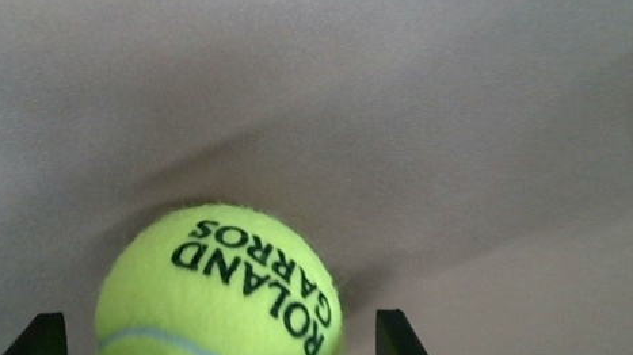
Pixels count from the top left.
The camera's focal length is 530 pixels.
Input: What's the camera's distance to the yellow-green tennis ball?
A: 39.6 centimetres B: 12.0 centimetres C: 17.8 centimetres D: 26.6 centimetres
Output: B: 12.0 centimetres
